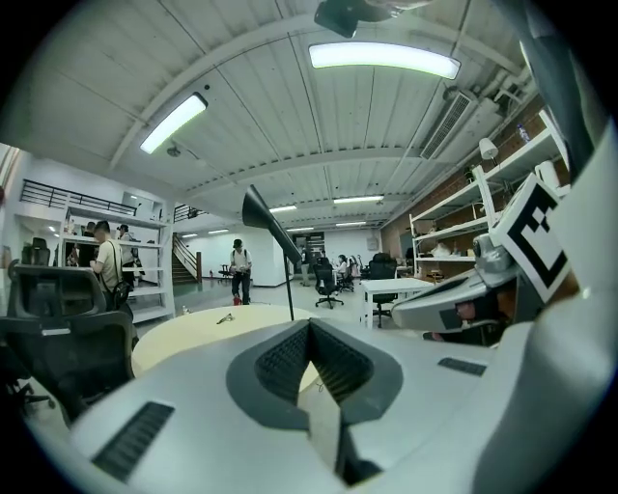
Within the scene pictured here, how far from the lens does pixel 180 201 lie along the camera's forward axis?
9.595 feet

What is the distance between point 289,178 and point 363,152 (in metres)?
1.668

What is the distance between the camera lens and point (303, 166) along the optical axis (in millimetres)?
2383

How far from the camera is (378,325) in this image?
7.004ft

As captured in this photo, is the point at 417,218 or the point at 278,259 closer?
the point at 417,218

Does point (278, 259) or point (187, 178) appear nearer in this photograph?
point (187, 178)

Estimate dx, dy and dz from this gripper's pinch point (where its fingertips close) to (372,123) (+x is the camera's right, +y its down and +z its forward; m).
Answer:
(0.891, -1.815, 1.485)

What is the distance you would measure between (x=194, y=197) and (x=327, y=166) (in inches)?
127.65

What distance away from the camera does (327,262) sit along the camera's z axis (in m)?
3.295

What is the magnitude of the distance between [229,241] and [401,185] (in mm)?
5996

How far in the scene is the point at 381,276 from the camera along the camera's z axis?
2545 millimetres

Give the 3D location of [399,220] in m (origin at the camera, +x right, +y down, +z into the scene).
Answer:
(3.076, -0.925, 4.456)

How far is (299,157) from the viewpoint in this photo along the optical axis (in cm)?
237.4

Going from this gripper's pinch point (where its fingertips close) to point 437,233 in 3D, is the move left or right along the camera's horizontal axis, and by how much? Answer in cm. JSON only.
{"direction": "right", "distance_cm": 216.3}

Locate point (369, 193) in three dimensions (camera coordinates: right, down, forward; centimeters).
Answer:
(177.7, -158.7, 394.7)

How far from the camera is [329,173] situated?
2949 mm

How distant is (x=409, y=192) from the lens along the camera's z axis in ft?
12.271

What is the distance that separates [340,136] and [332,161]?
1.456ft

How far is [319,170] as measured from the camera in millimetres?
2838

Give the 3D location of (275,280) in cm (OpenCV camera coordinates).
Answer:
(-122.1, 122.2, 532.8)

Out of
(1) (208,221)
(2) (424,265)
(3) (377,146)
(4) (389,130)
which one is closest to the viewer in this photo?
(4) (389,130)

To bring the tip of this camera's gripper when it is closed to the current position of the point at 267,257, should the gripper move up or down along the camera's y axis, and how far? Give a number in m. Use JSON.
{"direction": "down", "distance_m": 0.297}

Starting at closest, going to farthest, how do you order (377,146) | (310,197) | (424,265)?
(377,146), (424,265), (310,197)

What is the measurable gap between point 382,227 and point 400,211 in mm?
920

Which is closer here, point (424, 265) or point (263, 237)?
point (424, 265)

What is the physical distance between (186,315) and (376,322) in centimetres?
263.4

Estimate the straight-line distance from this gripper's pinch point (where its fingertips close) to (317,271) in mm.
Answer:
3232
